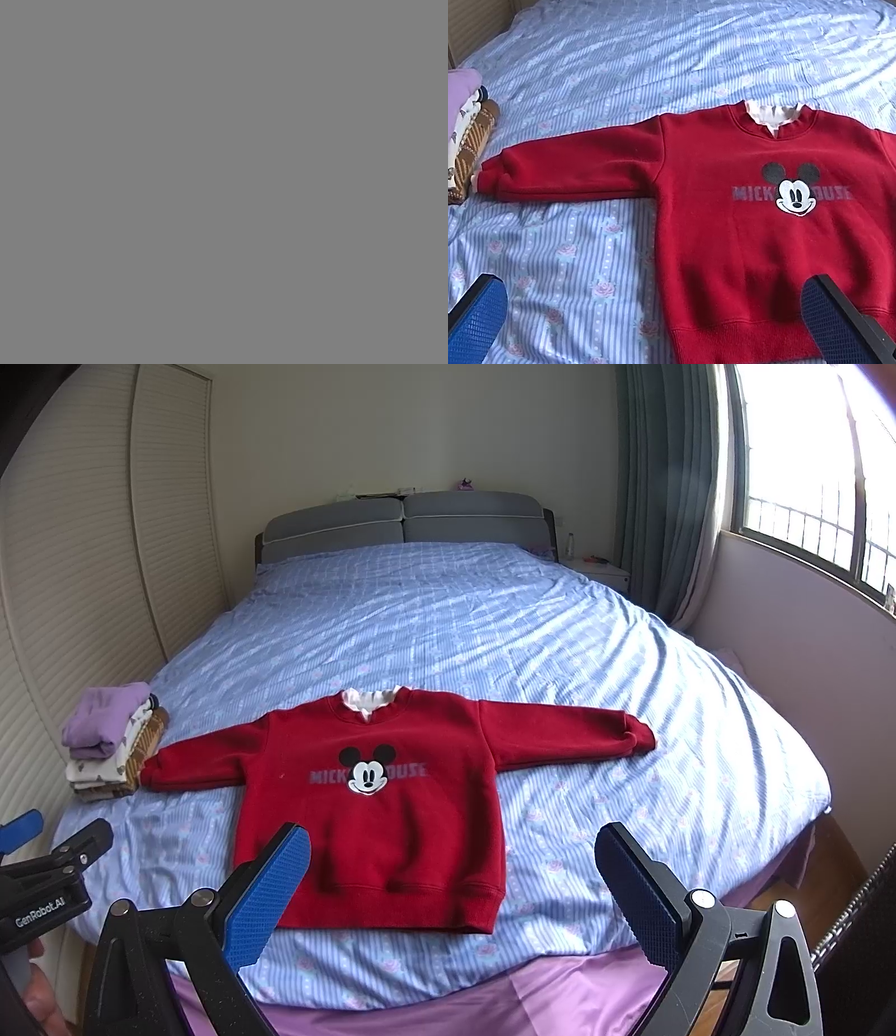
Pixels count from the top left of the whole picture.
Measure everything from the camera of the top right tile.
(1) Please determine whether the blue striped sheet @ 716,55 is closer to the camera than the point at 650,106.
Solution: No
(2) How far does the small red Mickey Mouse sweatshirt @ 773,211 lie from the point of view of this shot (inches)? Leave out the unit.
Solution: 18
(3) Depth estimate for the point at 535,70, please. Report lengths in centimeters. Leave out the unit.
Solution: 75
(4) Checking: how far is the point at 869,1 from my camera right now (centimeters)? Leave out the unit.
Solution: 133
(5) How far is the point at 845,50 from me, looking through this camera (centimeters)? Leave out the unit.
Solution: 80
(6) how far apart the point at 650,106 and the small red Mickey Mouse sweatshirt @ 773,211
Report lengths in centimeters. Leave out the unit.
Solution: 28
